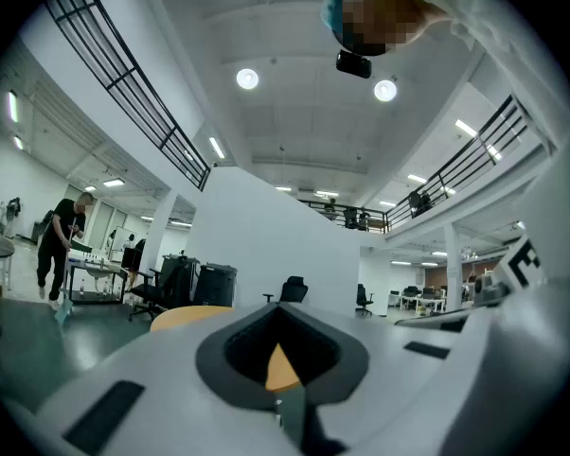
the table near (187, 317) z-depth: 2.0 feet
